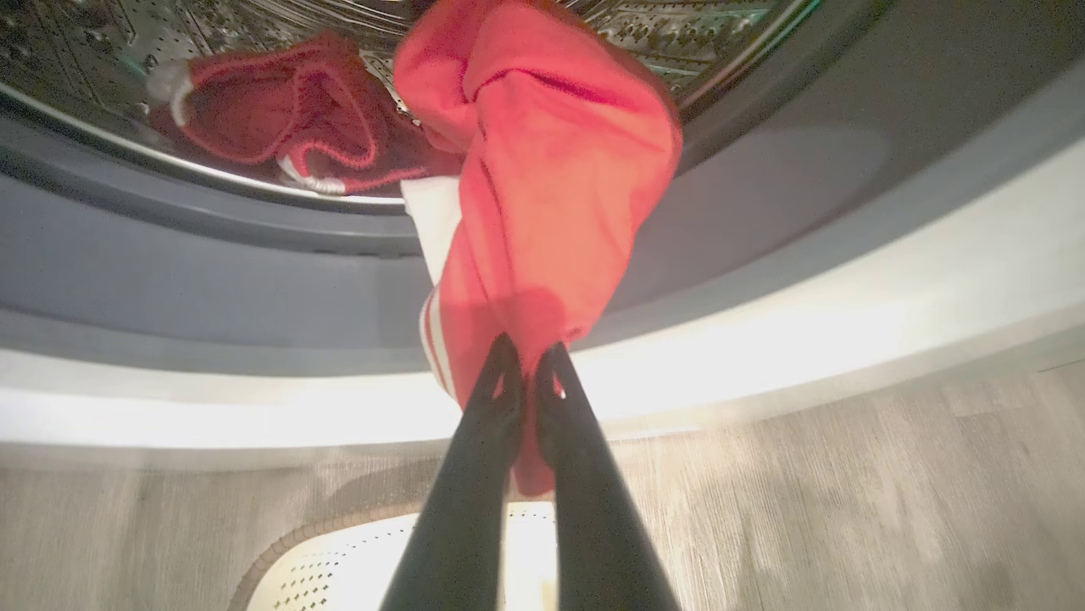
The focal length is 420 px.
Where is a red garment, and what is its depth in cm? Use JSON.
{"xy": [292, 107], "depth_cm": 17.8}
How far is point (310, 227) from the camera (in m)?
0.181
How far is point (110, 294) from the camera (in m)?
0.152
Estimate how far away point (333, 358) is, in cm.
17.8
